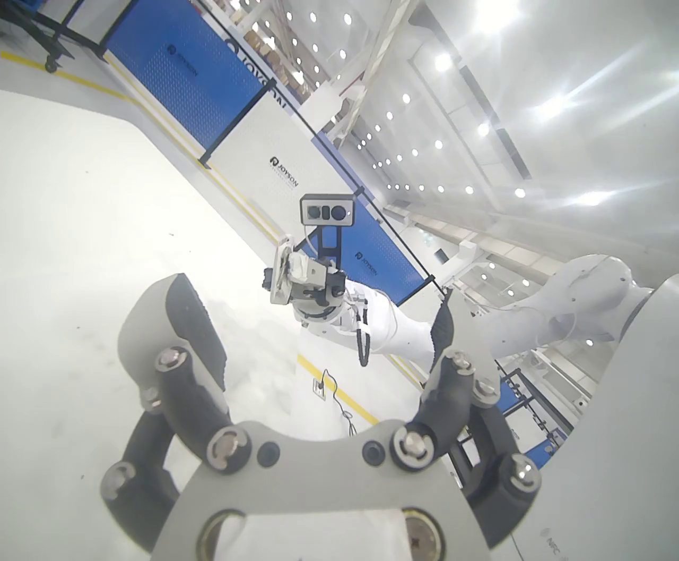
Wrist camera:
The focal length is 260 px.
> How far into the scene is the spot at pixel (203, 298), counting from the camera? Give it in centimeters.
About 37.7 centimeters
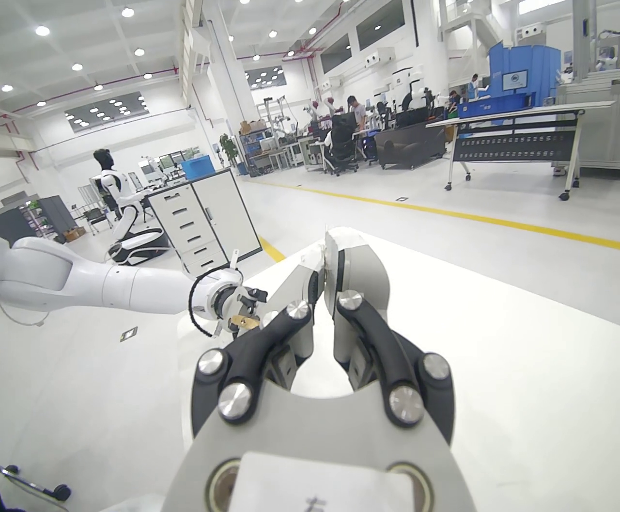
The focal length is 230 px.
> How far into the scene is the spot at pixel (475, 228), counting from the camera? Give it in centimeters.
About 176.7 centimeters
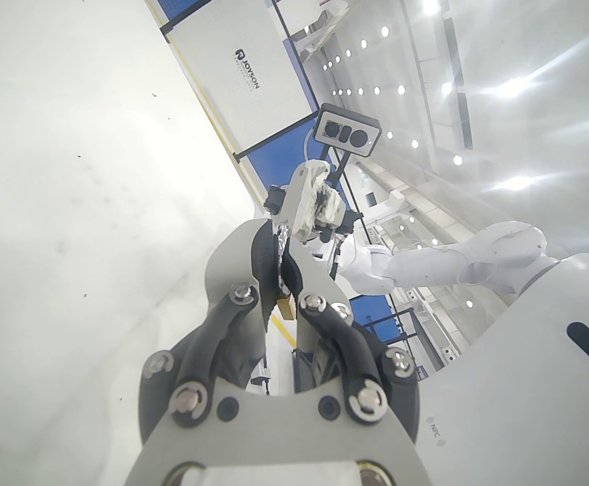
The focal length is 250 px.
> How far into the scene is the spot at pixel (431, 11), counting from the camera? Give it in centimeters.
About 441.7 centimeters
